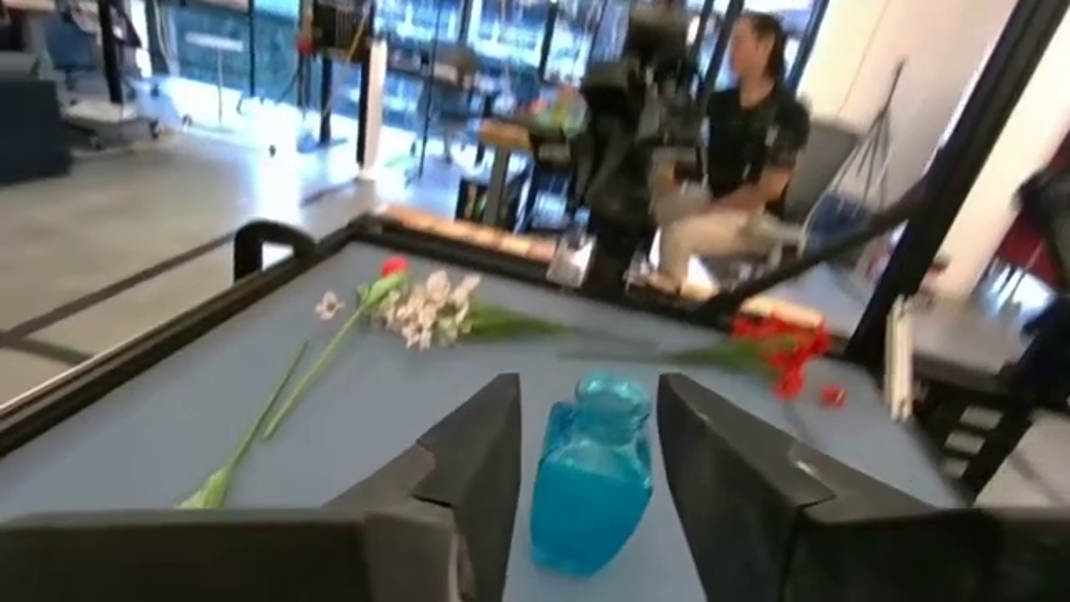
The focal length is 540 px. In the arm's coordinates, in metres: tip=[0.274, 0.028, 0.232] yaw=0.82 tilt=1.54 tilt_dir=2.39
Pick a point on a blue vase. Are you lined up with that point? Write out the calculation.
Blue vase: pixel (589, 477)
Going straight down, the gripper lands: below the image
Gap right in the image ~ 0.046 m
Gap up in the image ~ 0.155 m
Image right, in the arm's axes = (cos(yaw), sin(yaw)) = (cos(0.82), sin(0.82)) = (0.682, 0.731)
Image up, in the arm's axes = (-sin(yaw), cos(yaw)) = (-0.731, 0.682)
Move = gap right * image right + gap up * image up = 0.046 * (0.682, 0.731) + 0.155 * (-0.731, 0.682) = (-0.082, 0.139) m
Goal = tip + move = (0.274, 0.028) + (-0.082, 0.139) = (0.192, 0.167) m
Distance to move = sqrt((-0.082)**2 + 0.139**2) = 0.161 m
Lined up (within 0.02 m)? 0.161 >= 0.02, so no
